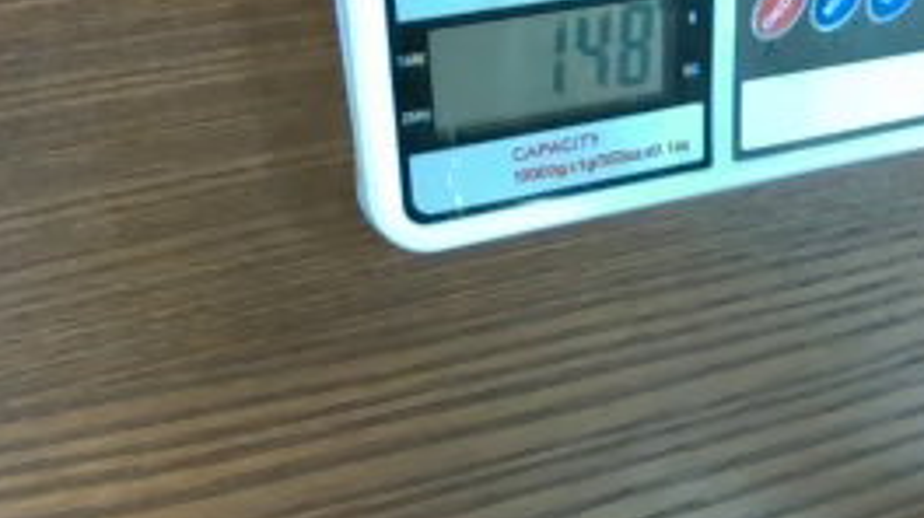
width of the display in scene	2 centimeters.
